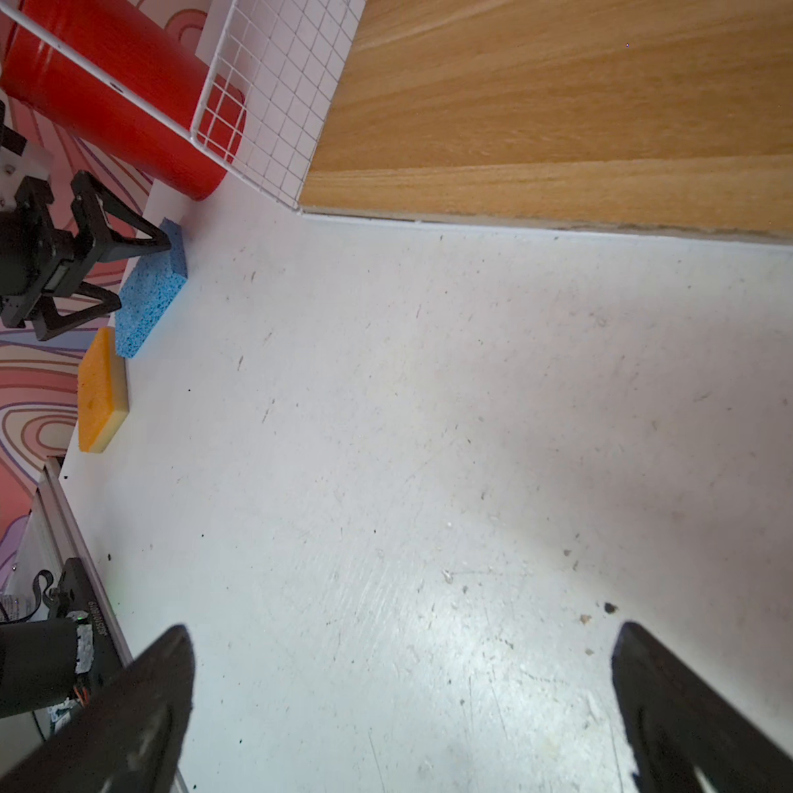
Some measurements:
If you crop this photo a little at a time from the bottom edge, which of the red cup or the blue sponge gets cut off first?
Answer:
the blue sponge
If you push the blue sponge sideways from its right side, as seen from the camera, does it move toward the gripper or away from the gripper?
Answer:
away from the gripper
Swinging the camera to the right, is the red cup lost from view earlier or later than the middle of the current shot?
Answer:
earlier
